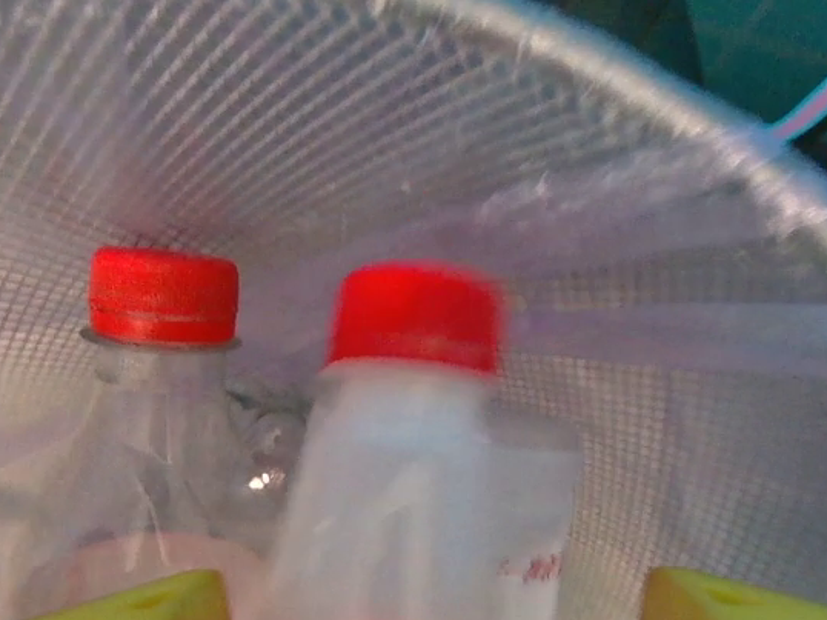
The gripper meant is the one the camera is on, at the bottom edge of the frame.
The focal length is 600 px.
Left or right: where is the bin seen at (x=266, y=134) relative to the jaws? Left.
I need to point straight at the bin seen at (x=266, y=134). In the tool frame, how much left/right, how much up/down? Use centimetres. Left by 3.0 cm and up by 6.3 cm.
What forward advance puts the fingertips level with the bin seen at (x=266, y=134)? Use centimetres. About 4.7 cm.
